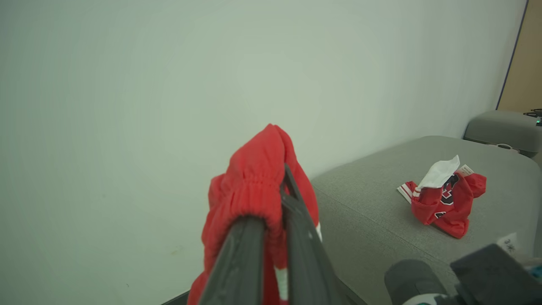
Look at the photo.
### In three-dimensional space, how far apart are the spot at x=216, y=115 and the grey seat at pixel x=372, y=203?
462 millimetres

### The spot at x=480, y=80 or the spot at x=377, y=241: which one is nearer the camera?
the spot at x=377, y=241

### Distance of the grey seat at pixel x=372, y=203 from the lens?
539 millimetres

